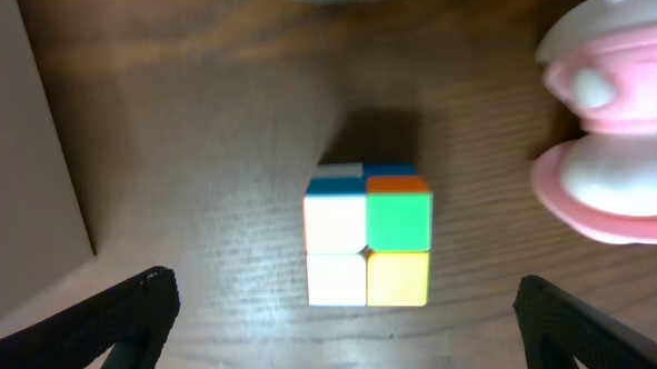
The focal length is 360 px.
> Suppose the colour cube at (367, 200) gets carried past the white-and-pink toy to its far side. Would it go right or left across the image? Answer in JSON.
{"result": "right"}
> Dragging a cursor across the photo from the left edge to the right edge, which would it pass first, the white-and-pink toy or the colour cube at (367, 200)? Answer in JSON.
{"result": "the colour cube"}
